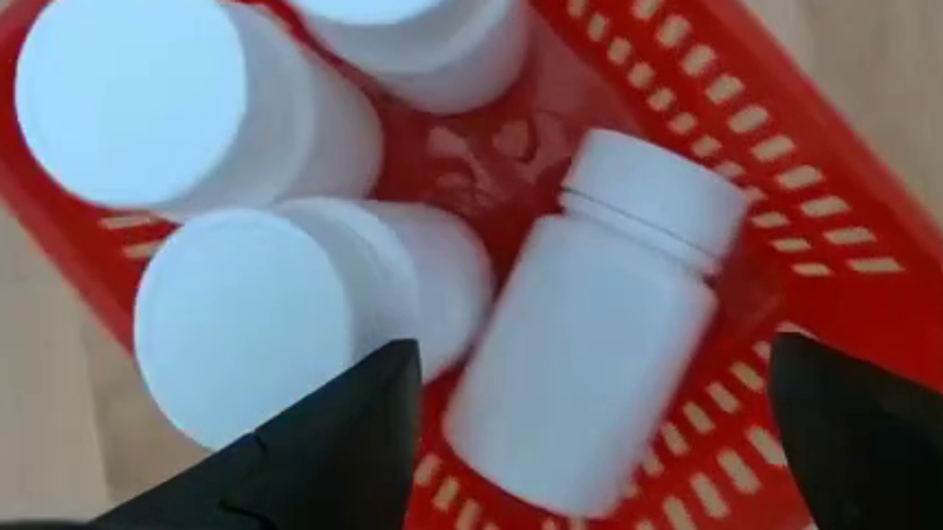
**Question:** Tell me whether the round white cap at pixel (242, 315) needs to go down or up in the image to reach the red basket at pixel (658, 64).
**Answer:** up

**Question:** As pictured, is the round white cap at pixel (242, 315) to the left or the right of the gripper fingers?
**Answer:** left

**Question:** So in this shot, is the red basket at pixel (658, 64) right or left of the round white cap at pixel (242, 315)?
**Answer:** right

